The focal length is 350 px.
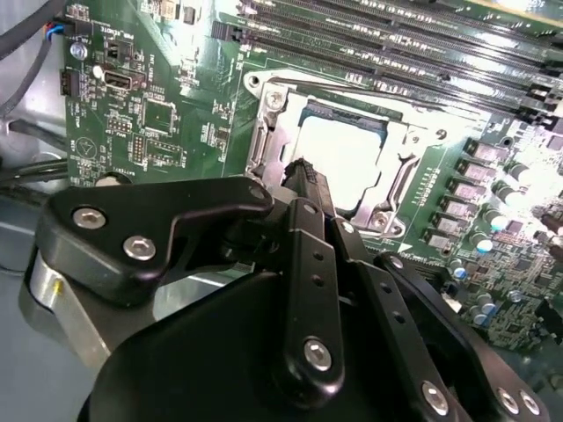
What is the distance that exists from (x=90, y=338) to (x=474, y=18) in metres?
0.179

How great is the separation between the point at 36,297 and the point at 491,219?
0.194 metres

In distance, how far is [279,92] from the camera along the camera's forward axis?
0.166 m

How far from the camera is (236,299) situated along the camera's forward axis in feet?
0.259

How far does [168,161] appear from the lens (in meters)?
0.193

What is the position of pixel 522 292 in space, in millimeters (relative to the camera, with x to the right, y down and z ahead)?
(144, 50, 206)

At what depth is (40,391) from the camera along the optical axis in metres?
0.138

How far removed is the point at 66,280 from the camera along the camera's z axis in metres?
0.071

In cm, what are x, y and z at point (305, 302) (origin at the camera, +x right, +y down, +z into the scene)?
(0.5, 2.1, 7.6)

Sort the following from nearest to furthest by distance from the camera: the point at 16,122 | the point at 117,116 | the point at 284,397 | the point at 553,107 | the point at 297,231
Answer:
1. the point at 284,397
2. the point at 297,231
3. the point at 553,107
4. the point at 117,116
5. the point at 16,122

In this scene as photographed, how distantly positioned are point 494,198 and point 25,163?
28.0cm

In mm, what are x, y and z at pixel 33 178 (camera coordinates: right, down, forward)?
(-155, -18, 217)

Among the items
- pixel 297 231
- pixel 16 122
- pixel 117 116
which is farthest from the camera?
pixel 16 122

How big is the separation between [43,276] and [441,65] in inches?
6.59

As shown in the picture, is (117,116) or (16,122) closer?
(117,116)

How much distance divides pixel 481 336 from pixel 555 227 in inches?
3.38

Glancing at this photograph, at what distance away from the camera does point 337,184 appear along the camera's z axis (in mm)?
181

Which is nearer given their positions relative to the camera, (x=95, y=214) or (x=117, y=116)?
(x=95, y=214)

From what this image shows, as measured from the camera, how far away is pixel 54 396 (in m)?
0.138

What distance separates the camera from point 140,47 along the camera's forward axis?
6.64 inches

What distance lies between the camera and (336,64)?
0.160 meters

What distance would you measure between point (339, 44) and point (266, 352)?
137mm

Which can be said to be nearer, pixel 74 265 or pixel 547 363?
pixel 74 265
